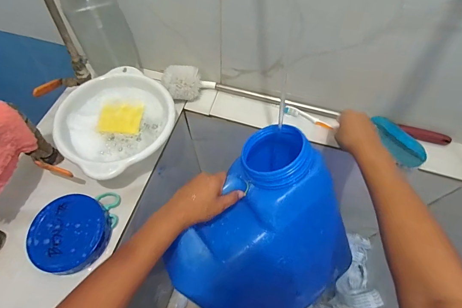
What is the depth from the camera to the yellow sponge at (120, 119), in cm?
55.3
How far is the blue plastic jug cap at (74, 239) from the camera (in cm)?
47.4
